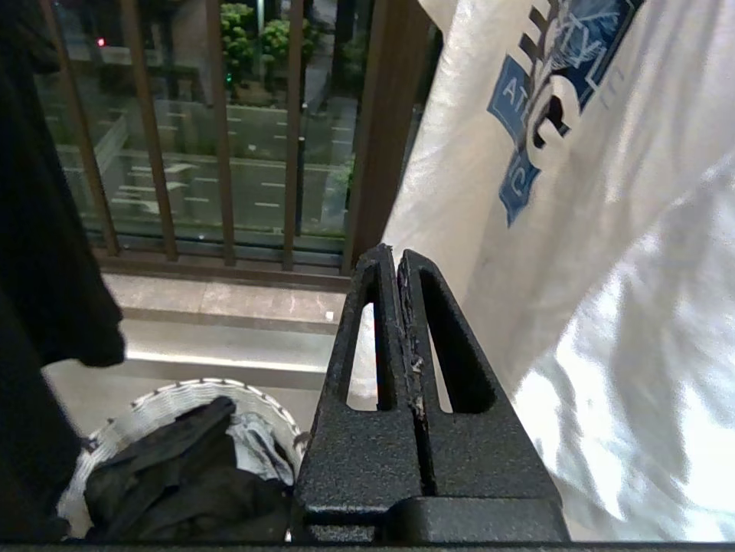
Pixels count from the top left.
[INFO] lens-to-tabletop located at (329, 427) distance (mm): No tabletop in this image.
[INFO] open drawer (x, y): Not found.
